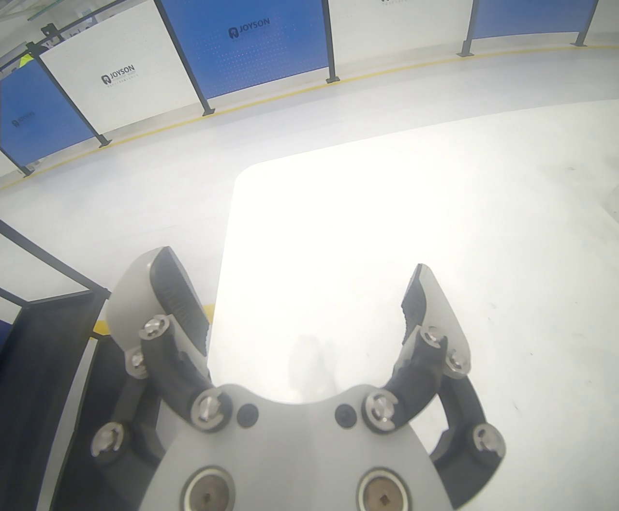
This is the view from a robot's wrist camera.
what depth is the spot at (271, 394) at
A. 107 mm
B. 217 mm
B
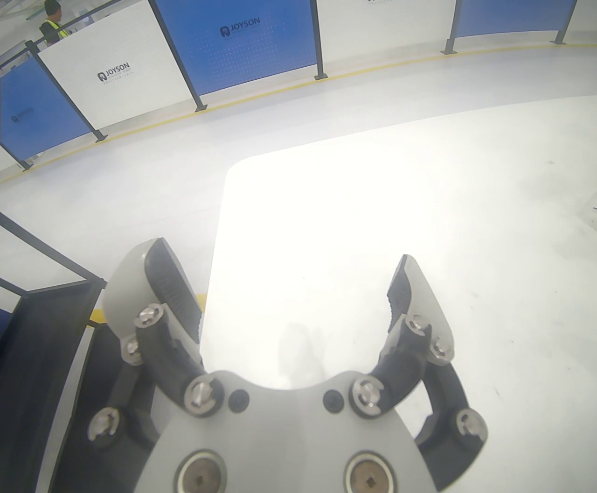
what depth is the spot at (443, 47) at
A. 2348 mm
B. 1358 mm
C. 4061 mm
A
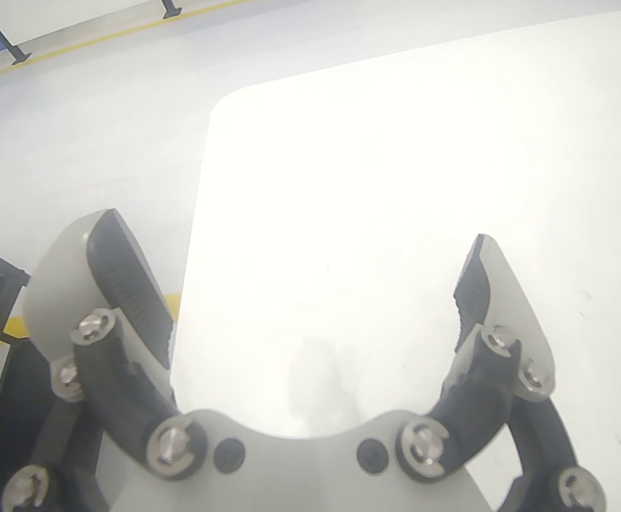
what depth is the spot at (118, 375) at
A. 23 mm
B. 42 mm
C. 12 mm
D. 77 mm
D
